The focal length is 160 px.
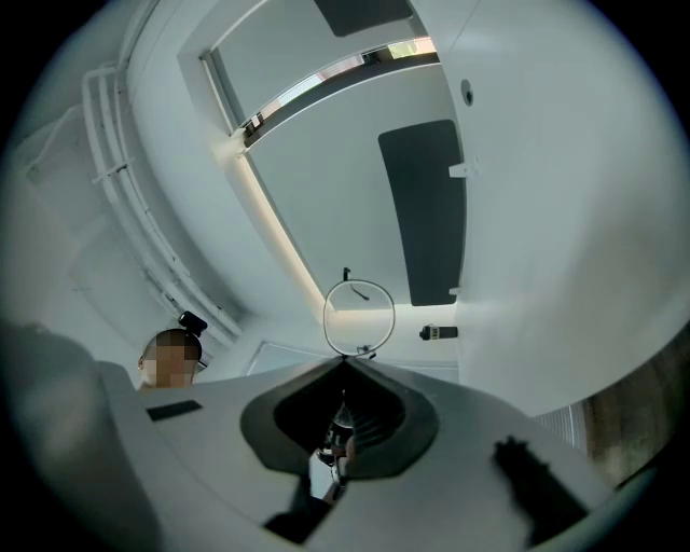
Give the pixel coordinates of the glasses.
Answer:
(359, 316)

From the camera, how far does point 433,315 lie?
1023mm

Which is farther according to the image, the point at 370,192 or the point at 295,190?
the point at 295,190

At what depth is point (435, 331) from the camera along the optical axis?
2.789 ft

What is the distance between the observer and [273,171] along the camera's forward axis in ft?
2.47

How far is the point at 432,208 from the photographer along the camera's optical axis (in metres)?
0.51

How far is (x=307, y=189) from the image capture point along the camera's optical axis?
2.561 ft

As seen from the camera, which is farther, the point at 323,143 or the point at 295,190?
the point at 295,190

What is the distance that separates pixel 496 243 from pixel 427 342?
0.80 meters

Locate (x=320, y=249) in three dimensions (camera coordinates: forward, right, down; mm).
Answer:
(1034, -169, -171)

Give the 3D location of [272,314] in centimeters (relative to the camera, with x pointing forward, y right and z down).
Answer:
(159.2, -78.1, 40.2)

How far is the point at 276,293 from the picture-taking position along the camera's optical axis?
127.1 cm

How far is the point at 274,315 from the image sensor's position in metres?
1.58

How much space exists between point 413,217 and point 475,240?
0.23 metres

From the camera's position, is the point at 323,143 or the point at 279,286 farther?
the point at 279,286

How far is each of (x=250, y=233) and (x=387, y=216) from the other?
2.624 feet

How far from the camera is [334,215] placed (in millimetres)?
844

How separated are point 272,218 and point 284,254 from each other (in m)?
0.25
